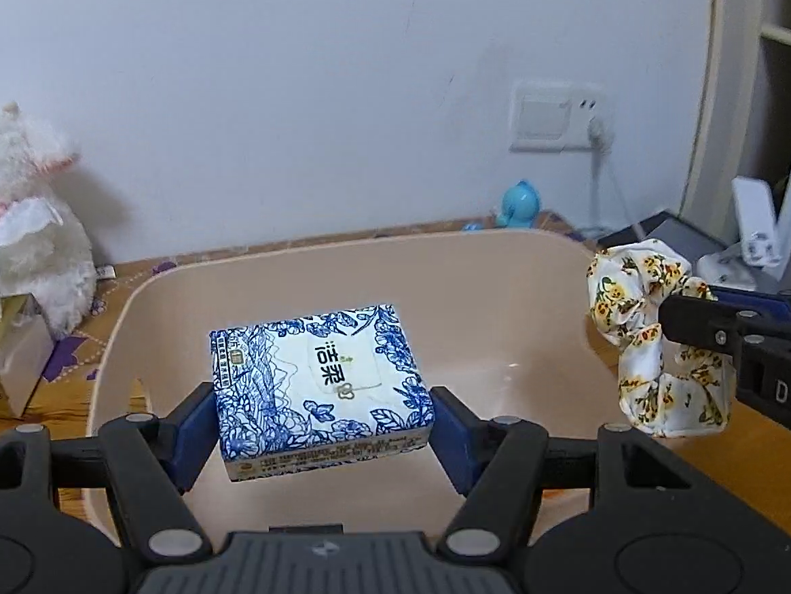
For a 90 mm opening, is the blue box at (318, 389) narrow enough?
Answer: yes
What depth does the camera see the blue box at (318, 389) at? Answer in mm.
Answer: 141
